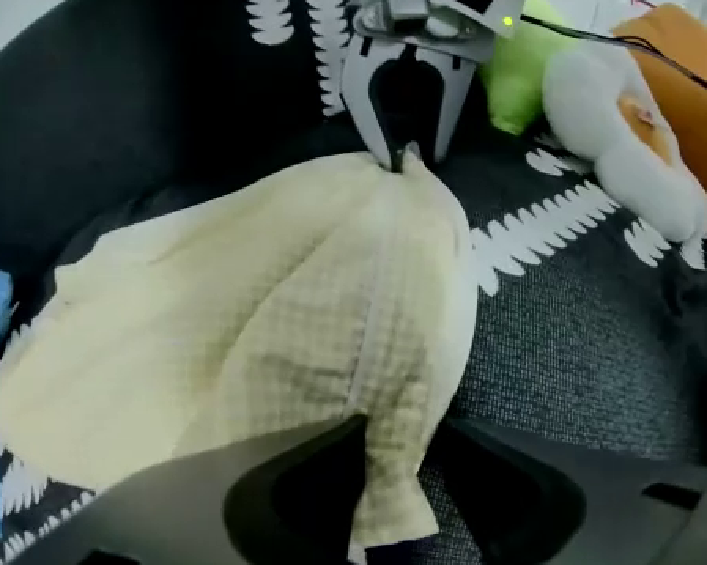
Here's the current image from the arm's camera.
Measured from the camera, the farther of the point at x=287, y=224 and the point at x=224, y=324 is the point at x=287, y=224.
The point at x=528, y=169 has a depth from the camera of seven inches.
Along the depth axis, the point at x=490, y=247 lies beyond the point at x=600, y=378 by two inches.
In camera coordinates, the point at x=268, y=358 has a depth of five inches.
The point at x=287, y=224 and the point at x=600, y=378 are eight inches apart.
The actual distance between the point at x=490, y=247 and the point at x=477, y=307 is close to two inches.
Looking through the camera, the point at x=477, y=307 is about five inches away.
